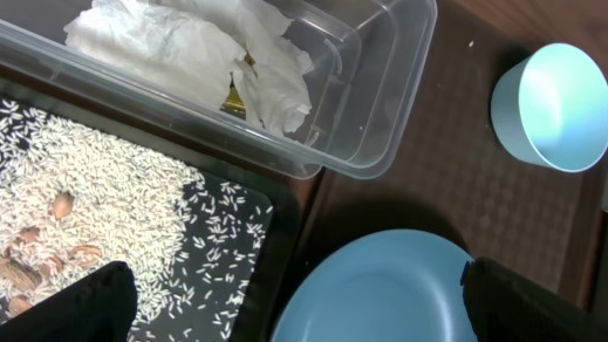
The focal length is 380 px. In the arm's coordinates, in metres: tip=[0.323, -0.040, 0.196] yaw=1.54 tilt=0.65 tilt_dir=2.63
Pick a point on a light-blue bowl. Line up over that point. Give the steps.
Light-blue bowl: at (553, 109)
Where the gripper would land: (205, 217)
Gap right in the image ~ 0.345 m
Gap up in the image ~ 0.107 m
Image right, in the arm's axes = (cos(yaw), sin(yaw)) = (cos(1.54), sin(1.54)) = (0.031, 1.000)
Image up, in the arm's axes = (-sin(yaw), cos(yaw)) = (-1.000, 0.031)
Move = gap right * image right + gap up * image up = 0.345 * (0.031, 1.000) + 0.107 * (-1.000, 0.031) = (-0.096, 0.348) m
Target = tip + move = (0.323, -0.040) + (-0.096, 0.348) = (0.227, 0.308) m
Distance to move = sqrt((-0.096)**2 + 0.348**2) = 0.361 m
Lined up before the move (within 0.02 m)? 0.361 >= 0.02, so no
